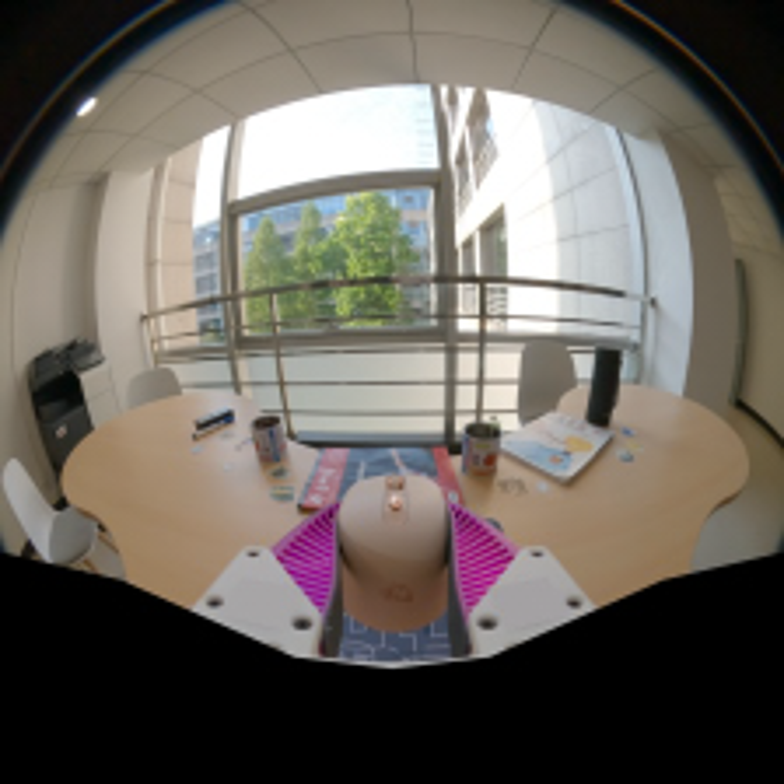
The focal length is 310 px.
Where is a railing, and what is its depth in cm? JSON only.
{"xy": [446, 334], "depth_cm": 188.1}
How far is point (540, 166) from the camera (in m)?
2.091
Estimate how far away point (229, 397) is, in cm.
104.0
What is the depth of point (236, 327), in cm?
200.7
